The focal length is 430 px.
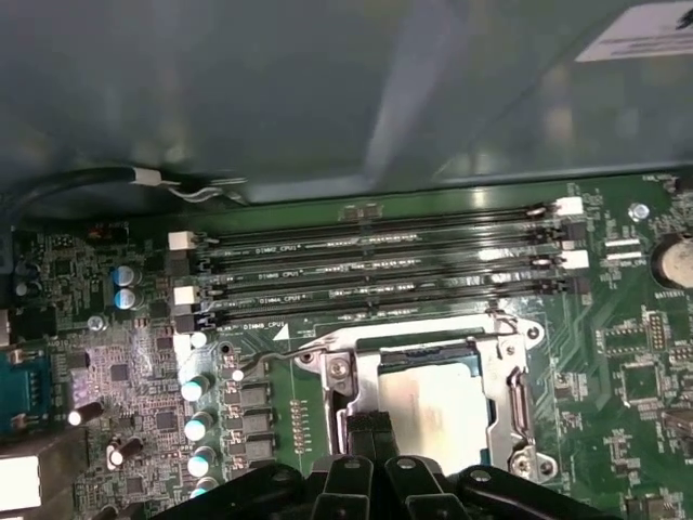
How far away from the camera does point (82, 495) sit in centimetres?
16.8

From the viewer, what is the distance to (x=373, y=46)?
0.231ft

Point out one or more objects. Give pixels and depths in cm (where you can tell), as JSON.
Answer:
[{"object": "thin wire lever", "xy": [271, 352]}, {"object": "cpu cover", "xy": [510, 373], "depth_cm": 17.2}]

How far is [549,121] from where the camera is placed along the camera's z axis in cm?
11.1

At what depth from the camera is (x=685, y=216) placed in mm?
184

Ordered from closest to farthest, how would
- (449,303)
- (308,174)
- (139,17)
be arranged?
(139,17) → (308,174) → (449,303)

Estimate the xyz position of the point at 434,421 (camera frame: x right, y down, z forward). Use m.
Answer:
(0.035, 0.062, 0.168)

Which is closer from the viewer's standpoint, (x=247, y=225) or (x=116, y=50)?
(x=116, y=50)

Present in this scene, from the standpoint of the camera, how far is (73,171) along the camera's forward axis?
116mm

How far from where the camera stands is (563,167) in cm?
17.0

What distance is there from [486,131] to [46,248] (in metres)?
0.171

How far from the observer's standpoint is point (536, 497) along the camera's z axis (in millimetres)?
94

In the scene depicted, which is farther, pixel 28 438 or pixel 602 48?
pixel 28 438

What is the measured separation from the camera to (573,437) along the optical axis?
17.8cm

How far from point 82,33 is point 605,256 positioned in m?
0.194

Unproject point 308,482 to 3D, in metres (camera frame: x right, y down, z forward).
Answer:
(-0.009, 0.053, 0.104)

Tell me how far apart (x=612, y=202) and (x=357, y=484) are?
16.0 centimetres

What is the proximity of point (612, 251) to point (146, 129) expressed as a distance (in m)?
0.182
